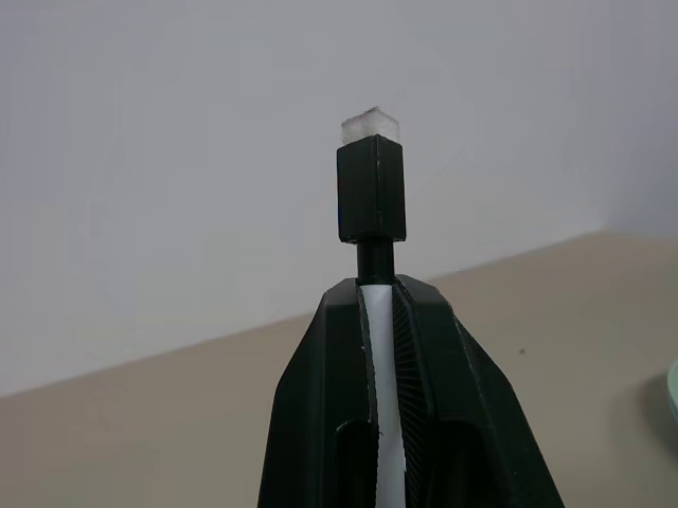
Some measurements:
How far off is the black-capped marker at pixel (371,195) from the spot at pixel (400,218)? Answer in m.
0.010m
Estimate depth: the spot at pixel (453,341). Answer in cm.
6.9cm
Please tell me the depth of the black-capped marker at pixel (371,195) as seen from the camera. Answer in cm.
9.4cm
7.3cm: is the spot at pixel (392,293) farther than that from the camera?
Yes
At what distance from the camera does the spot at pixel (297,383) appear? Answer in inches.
2.6in
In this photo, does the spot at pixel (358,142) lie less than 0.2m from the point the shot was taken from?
Yes
